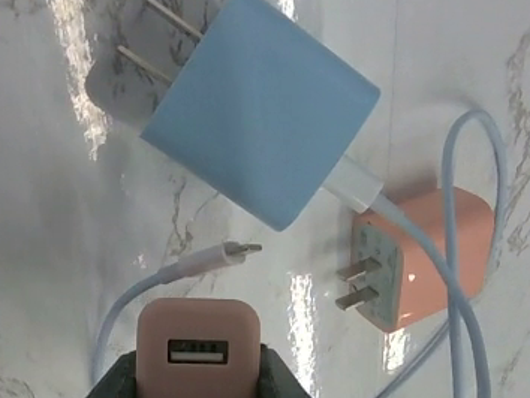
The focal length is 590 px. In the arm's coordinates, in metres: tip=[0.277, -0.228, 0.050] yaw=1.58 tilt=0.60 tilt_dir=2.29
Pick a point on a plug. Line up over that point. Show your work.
Plug: pixel (198, 344)
Going straight down, the gripper lands at: (139, 293)
Error right in the picture ≈ -0.010 m (measured parallel to the ground, though from here the point appears right of the landing spot)
Error up in the picture ≈ 0.019 m (measured parallel to the ground, though from here the point appears below the landing spot)
Picture right, in the arm's axes = (cos(yaw), sin(yaw)) = (cos(1.58), sin(1.58)) = (-0.009, 1.000)
Picture up, in the arm's axes = (-sin(yaw), cos(yaw)) = (-1.000, -0.009)
Move = error right × picture right + error up × picture up = -0.010 × (-0.009, 1.000) + 0.019 × (-1.000, -0.009) = (-0.019, -0.010) m
New position = tip + move = (0.277, -0.228) + (-0.019, -0.010) = (0.258, -0.238) m
Distance to move = √((-0.019)² + (-0.010)²) = 0.021 m
Lined up before the move (within 0.02 m)? 0.021 ≥ 0.02, so no
